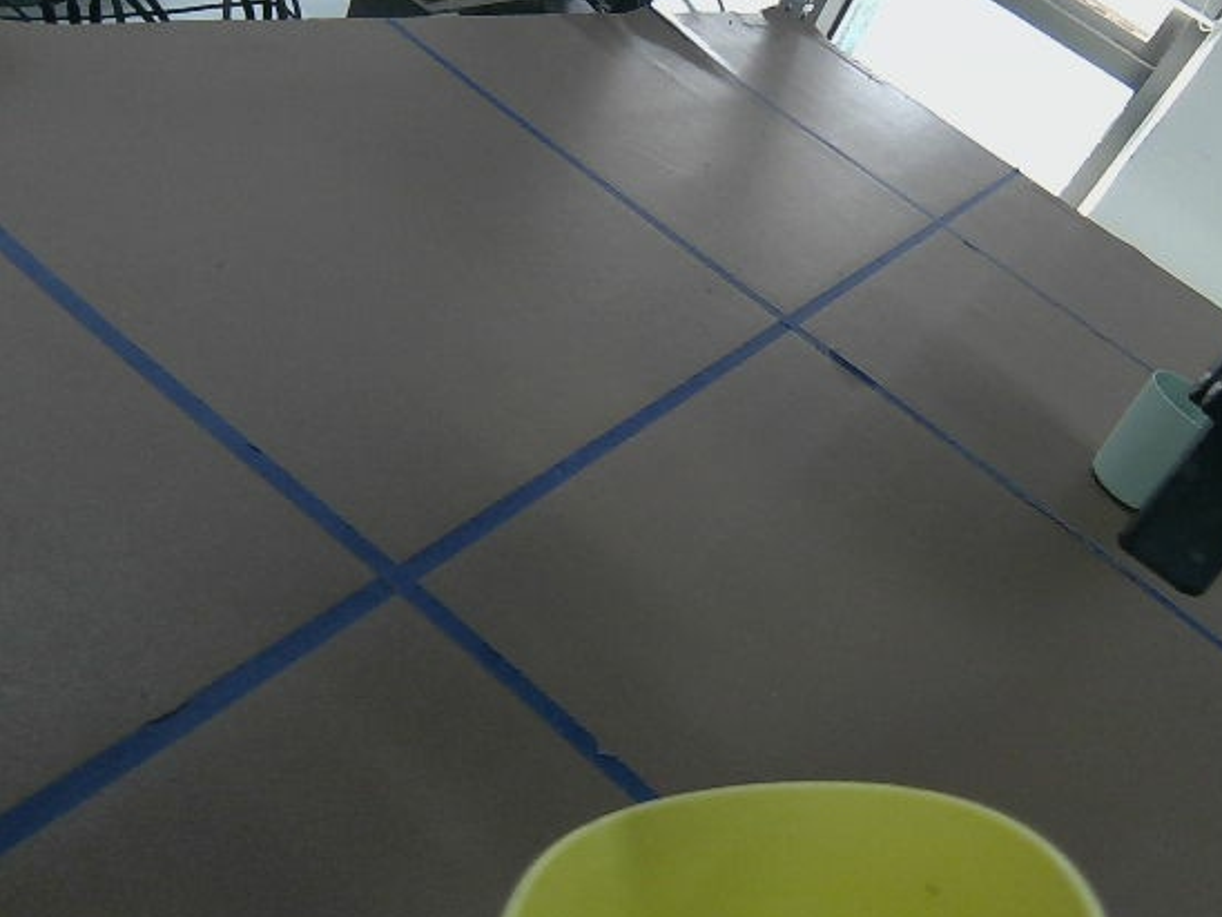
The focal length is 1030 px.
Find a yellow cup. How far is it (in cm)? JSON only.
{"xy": [788, 873], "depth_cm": 16.8}
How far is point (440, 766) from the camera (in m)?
0.351
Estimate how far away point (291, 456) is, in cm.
42.5
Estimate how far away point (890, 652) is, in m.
0.510
